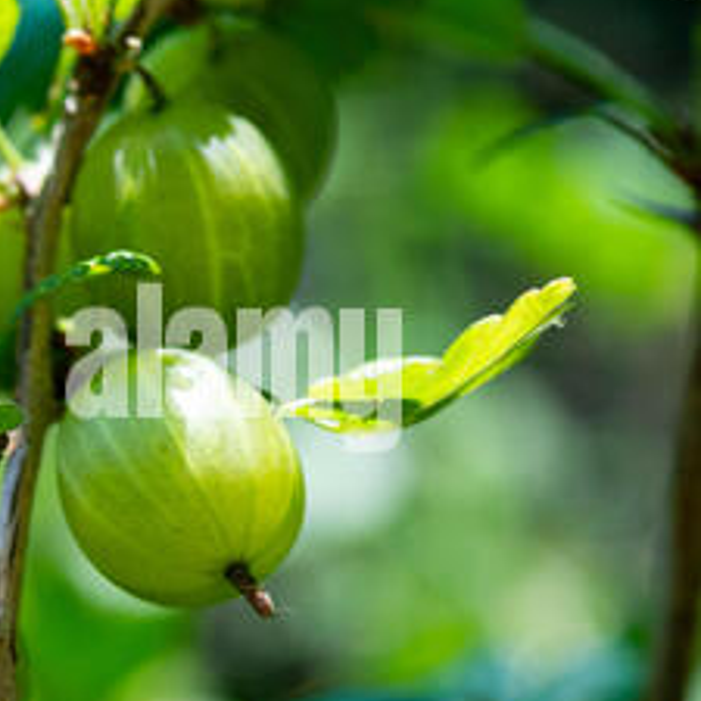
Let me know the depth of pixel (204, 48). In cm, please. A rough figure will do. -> 22cm
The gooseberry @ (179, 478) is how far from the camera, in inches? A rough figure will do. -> 7in
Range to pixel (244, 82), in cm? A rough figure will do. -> 22cm
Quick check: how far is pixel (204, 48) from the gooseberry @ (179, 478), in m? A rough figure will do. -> 0.05m
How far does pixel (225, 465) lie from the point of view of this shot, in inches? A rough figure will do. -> 7in
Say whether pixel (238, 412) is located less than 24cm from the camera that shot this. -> yep
